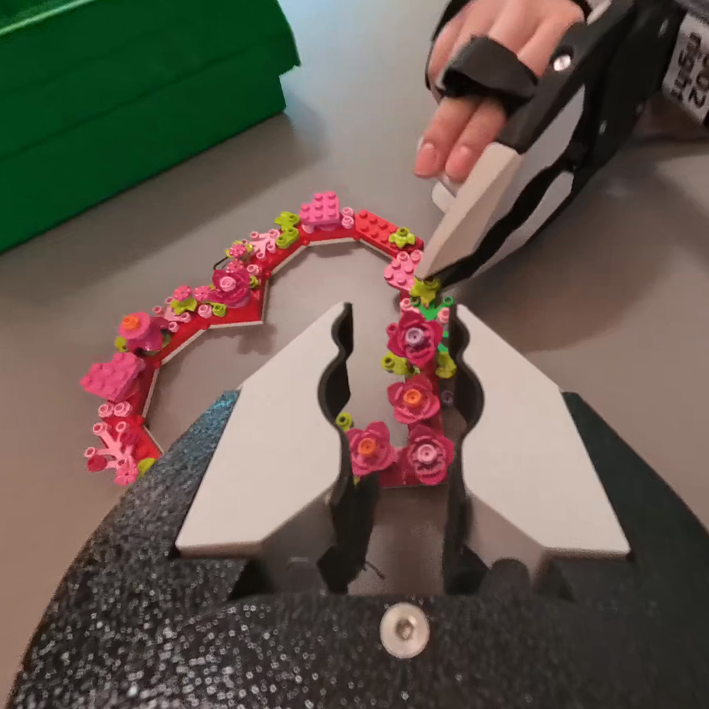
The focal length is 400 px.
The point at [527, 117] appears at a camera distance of 0.15 metres.
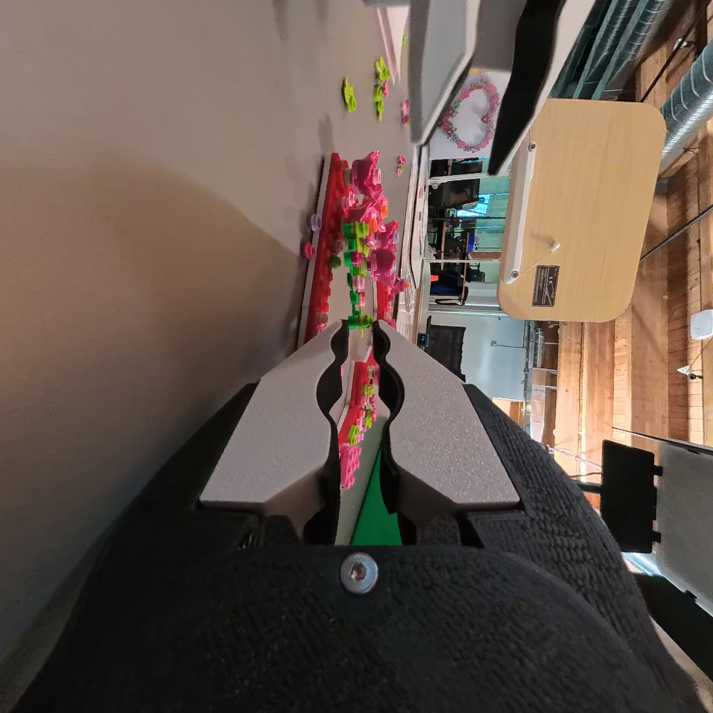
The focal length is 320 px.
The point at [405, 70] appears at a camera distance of 0.33 metres.
